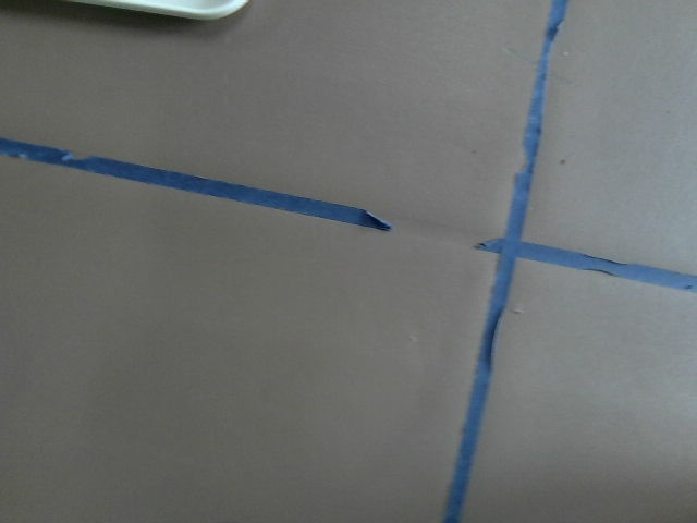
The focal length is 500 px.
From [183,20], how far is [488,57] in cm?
18.5

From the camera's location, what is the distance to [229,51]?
0.984 feet

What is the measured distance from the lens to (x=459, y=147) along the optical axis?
30.6cm

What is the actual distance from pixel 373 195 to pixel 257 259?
0.079 meters

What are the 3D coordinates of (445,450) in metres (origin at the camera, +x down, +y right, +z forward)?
(0.115, 0.058, 0.305)

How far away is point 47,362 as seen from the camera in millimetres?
295

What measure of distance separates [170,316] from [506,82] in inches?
9.73

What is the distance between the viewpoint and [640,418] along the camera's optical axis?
0.311 meters

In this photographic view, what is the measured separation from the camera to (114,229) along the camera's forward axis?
297mm

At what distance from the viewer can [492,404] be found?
0.306 m

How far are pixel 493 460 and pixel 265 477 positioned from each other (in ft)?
0.454

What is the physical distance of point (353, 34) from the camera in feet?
0.996

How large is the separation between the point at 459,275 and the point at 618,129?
134mm

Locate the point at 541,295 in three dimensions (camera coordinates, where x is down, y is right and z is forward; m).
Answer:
(0.022, 0.117, 0.308)

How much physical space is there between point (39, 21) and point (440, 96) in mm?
242

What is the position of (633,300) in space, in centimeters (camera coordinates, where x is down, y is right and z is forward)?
(2.5, 17.5, 31.0)

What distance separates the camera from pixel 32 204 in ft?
0.966

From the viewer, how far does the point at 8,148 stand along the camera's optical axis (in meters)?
0.293
